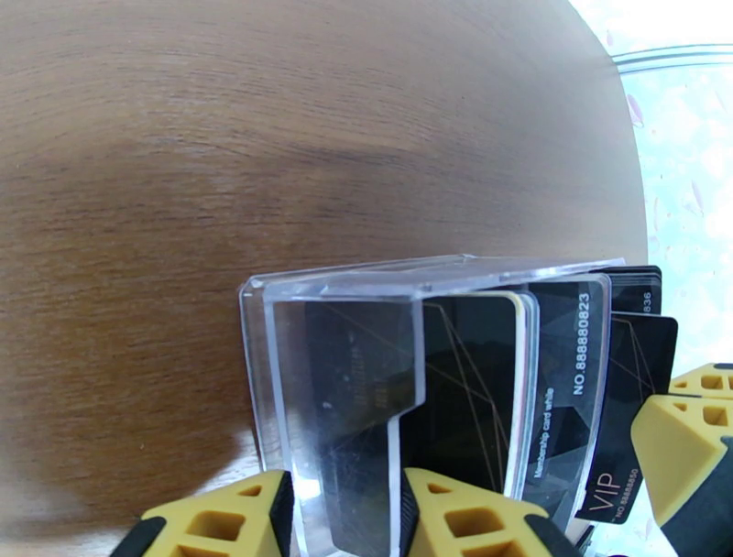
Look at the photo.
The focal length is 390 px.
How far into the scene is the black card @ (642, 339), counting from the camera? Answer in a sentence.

From the lens, the black card @ (642, 339) is about 8.7 centimetres away.

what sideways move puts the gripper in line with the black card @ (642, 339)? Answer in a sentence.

Relative to the jaws, the side-to-side position of the black card @ (642, 339) is 8.5 centimetres to the right.

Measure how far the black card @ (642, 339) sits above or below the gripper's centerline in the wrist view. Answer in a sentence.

In the tool frame, the black card @ (642, 339)'s up/down displacement from the approach line is 3.1 centimetres up.

